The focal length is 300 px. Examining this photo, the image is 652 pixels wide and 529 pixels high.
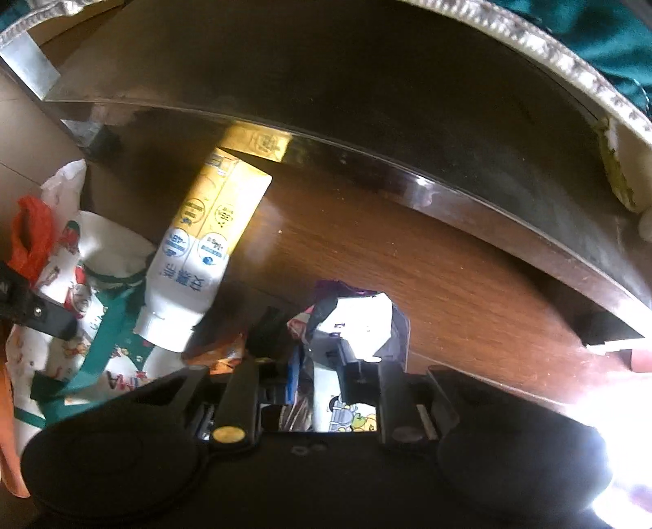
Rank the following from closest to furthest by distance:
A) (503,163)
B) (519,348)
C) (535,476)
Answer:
1. (535,476)
2. (503,163)
3. (519,348)

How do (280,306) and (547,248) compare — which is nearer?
(547,248)

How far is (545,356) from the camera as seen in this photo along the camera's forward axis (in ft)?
0.673

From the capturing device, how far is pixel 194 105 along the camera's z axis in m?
0.137

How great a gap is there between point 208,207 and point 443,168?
13.2 centimetres

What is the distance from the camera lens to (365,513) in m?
0.037

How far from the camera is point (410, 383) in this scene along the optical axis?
0.081 meters

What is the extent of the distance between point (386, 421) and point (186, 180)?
24.2cm

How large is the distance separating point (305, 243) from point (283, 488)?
0.189m

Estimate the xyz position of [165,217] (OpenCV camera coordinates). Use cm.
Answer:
(-13.0, -4.9, 22.7)

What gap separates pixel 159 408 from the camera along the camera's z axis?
6.0cm

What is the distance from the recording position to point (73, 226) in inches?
6.13

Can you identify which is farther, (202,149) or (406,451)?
(202,149)

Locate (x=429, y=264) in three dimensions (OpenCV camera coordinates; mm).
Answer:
(82, -8, 218)

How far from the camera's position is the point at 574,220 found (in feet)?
0.365

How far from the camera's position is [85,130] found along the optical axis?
21.0cm

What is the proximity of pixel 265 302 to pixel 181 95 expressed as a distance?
14.9 centimetres

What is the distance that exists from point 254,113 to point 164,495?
0.497ft

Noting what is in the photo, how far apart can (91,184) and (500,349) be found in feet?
1.336

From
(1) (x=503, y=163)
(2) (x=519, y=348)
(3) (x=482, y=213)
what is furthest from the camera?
(2) (x=519, y=348)

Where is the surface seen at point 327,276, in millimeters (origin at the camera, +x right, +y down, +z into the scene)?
(5, 0, 217)

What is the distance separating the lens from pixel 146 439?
4.8 cm

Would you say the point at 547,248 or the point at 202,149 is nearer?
the point at 547,248
